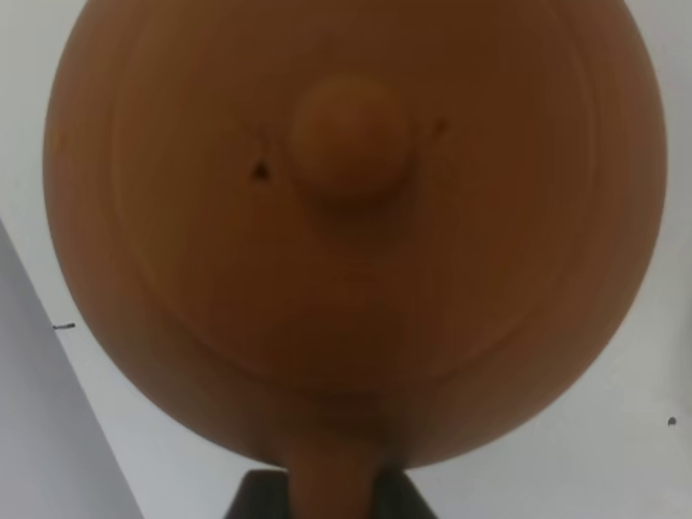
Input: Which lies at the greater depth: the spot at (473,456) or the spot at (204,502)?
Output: the spot at (204,502)
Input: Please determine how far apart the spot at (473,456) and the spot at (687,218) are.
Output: approximately 0.087 m
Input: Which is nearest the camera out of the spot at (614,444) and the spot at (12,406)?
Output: the spot at (614,444)
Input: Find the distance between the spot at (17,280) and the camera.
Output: approximately 0.276 m
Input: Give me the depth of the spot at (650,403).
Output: approximately 0.213 m
